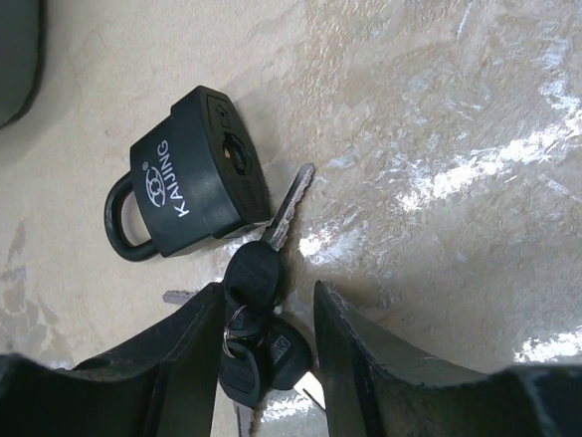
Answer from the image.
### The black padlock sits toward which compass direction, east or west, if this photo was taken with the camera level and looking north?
West

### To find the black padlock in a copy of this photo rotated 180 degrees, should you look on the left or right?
Right

